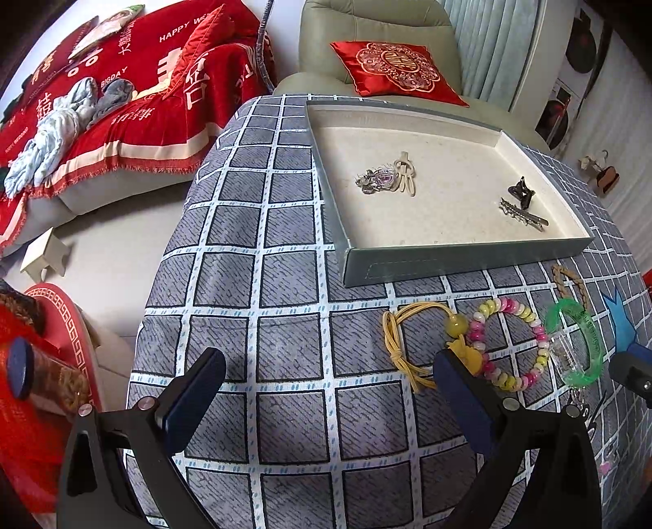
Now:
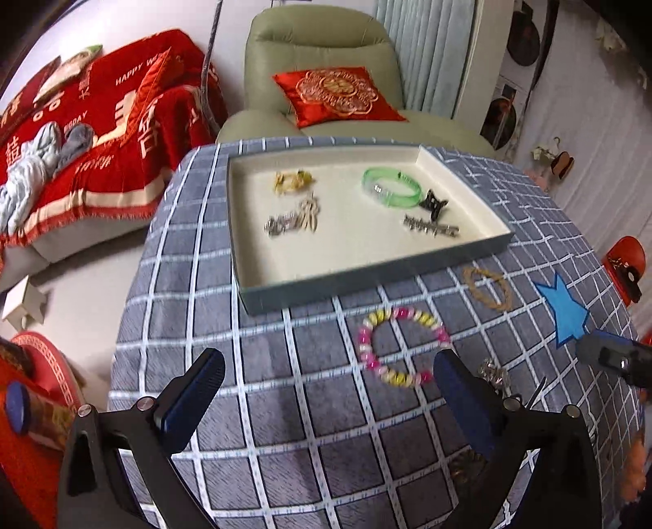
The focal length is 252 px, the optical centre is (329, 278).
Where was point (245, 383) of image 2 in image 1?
[336, 375]
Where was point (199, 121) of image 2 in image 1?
[253, 77]
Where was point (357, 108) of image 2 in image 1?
[419, 86]
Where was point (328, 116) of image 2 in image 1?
[390, 89]
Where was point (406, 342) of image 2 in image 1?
[511, 337]
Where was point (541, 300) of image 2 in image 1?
[606, 312]
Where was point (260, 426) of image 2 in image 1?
[352, 433]
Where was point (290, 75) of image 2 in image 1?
[350, 44]
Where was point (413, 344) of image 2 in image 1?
[517, 340]
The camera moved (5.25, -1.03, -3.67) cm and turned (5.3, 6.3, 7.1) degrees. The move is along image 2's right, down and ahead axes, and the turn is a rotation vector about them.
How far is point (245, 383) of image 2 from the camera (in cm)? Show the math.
Same point in image 1: (336, 375)
Lens distortion: too large to triangulate
Depth by eye ≈ 15.0 cm
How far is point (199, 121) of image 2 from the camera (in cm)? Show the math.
Same point in image 1: (253, 77)
Lens distortion: too large to triangulate
Depth by eye ≈ 58.0 cm
